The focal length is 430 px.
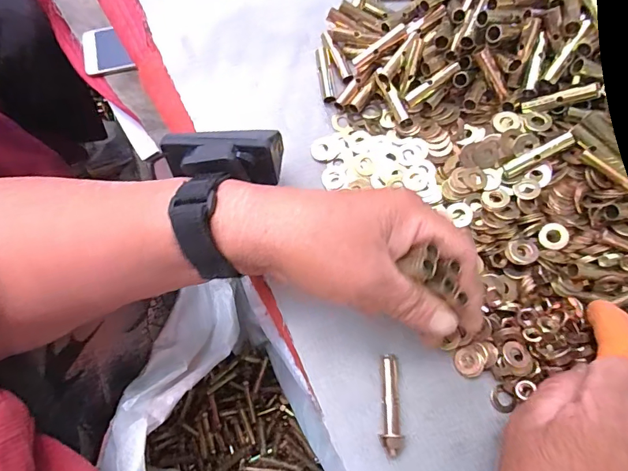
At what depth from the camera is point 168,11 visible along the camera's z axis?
344 mm

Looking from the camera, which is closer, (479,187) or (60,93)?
(479,187)

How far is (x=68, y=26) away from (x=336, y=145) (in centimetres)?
49.5

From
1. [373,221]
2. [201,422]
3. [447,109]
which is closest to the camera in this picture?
[373,221]

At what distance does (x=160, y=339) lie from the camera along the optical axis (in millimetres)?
393

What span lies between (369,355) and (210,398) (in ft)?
1.292

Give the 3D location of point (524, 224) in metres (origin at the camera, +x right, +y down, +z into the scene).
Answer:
(0.133, -0.007, 0.273)

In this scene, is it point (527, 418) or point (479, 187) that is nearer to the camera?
point (527, 418)

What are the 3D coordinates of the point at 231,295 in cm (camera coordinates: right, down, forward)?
(-9.1, 6.6, 47.8)

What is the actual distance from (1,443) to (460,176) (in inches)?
11.95

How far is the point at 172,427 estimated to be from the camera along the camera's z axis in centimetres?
60.7

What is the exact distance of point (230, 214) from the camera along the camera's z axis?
21.8 cm

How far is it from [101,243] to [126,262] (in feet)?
0.055

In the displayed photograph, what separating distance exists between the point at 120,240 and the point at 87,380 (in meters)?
0.172

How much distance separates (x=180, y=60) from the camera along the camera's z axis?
33.2cm

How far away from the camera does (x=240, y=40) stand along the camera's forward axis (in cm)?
33.7

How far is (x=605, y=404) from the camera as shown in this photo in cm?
20.4

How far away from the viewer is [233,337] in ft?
1.489

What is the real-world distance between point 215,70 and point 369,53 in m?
0.118

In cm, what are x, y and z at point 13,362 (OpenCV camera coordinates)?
(-21.2, 8.9, 30.7)

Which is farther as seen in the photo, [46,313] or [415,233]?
[46,313]

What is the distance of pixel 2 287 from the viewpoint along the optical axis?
249 millimetres

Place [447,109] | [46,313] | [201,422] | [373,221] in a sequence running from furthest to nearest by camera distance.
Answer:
[201,422] > [447,109] > [46,313] > [373,221]
